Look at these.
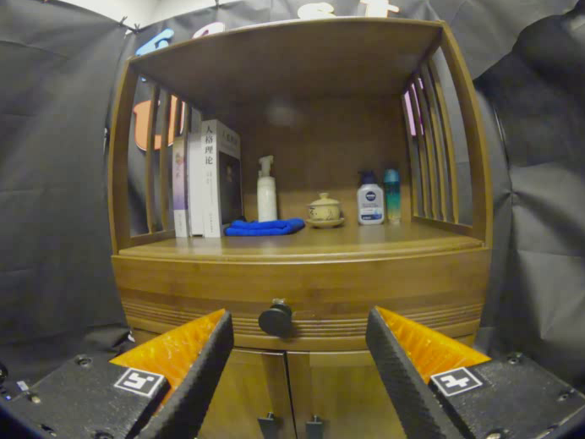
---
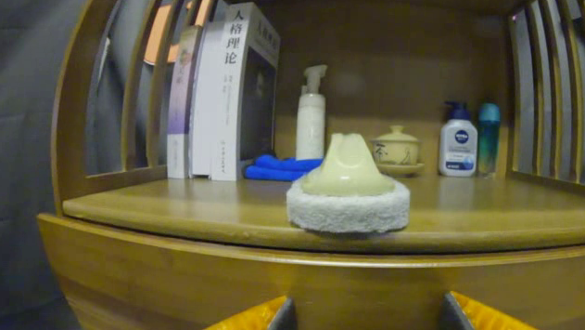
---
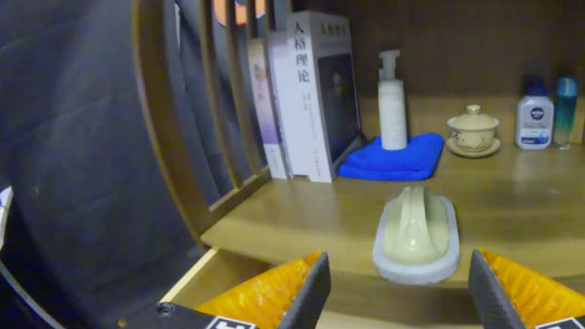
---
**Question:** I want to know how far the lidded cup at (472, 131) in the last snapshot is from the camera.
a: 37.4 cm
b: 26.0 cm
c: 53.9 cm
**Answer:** a

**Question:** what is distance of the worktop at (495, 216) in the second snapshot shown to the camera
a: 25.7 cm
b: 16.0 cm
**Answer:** b

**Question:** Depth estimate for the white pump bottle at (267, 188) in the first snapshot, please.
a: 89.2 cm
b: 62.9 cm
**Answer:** b

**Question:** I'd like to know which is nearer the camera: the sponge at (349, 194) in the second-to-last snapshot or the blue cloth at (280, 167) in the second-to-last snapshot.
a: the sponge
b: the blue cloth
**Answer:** a

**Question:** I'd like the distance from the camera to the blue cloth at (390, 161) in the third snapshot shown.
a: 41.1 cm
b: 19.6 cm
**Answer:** a

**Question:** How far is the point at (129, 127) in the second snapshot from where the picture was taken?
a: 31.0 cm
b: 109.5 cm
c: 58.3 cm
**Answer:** a

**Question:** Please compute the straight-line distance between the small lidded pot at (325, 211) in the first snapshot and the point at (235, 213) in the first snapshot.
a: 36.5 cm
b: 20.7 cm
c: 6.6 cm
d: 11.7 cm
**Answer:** b

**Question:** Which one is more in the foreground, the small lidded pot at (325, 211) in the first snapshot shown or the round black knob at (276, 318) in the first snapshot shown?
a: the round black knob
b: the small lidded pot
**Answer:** a

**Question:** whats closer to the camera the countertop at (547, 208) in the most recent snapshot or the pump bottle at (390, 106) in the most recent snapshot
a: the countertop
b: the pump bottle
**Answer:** a

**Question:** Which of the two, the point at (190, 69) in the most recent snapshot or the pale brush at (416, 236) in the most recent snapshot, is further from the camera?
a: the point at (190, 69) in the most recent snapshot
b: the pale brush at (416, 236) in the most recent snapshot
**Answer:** a

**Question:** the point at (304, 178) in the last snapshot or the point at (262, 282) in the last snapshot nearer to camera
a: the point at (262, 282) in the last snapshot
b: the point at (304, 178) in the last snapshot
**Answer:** a

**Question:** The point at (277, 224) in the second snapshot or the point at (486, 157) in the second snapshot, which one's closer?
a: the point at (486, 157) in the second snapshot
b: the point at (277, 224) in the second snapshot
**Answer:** b

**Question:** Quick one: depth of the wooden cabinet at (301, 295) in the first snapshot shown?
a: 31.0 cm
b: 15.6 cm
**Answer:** a

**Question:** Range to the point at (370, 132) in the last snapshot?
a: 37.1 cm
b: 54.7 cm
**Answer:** b

